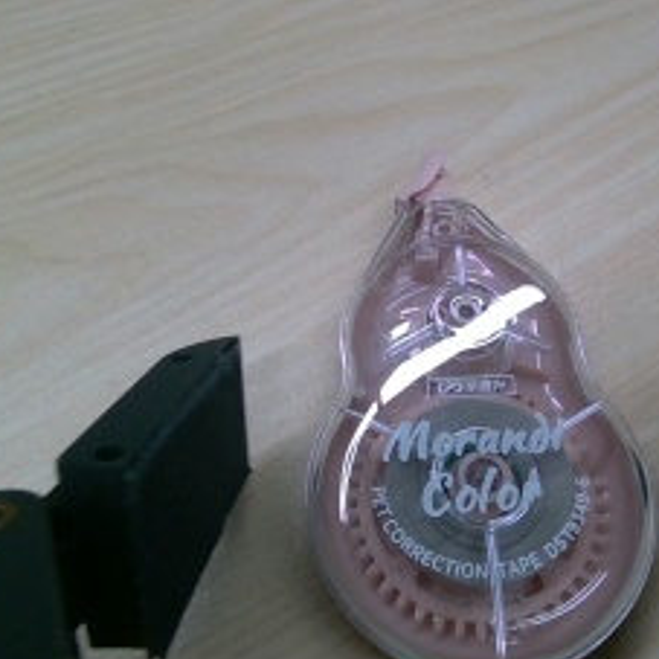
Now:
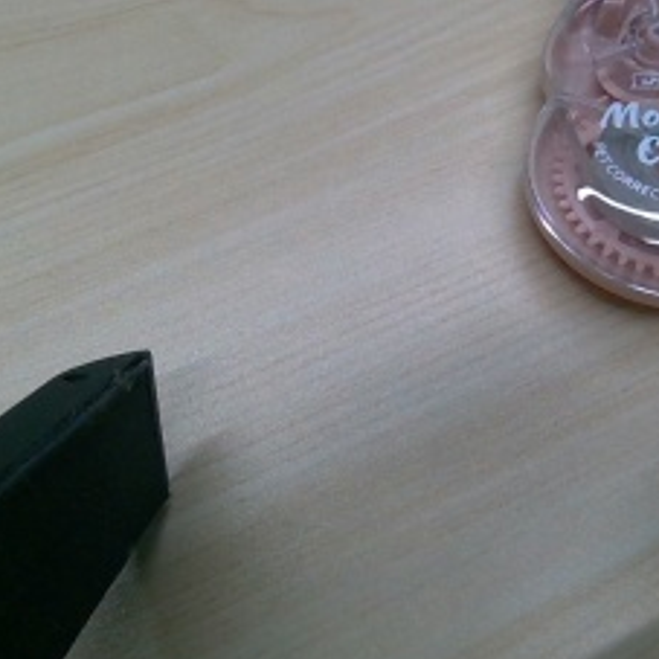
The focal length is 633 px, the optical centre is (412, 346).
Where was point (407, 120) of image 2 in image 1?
hidden
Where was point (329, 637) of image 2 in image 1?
out of view
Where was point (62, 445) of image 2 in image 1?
on the gripper
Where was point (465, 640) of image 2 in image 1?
out of view
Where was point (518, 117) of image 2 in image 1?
[323, 393]
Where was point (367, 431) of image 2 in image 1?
out of view
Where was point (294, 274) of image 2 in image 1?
hidden
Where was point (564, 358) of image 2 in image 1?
out of view
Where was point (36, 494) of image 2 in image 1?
on the gripper
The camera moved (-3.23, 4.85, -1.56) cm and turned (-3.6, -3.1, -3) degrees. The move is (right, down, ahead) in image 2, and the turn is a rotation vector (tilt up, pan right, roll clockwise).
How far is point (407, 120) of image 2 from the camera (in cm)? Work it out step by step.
Match in image 1: hidden, so can't triangulate
Depth ≈ 13.2 cm
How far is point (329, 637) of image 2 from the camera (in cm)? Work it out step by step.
Match in image 1: out of view, so can't triangulate
Depth ≈ 8.9 cm
